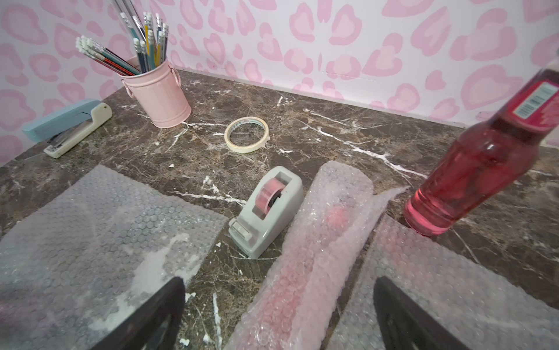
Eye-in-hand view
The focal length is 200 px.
Query: A cursor meant for the bubble wrap roll seen at (286, 317) was placed on the bottle seen at (493, 152) by mistake. Which direction, as seen in this photo, corrects it: right or left?
Result: left
Query: In the camera's view, would moving the gripper a little to the left bring it sideways nearer to the bottle seen at (493, 152)?
Result: no
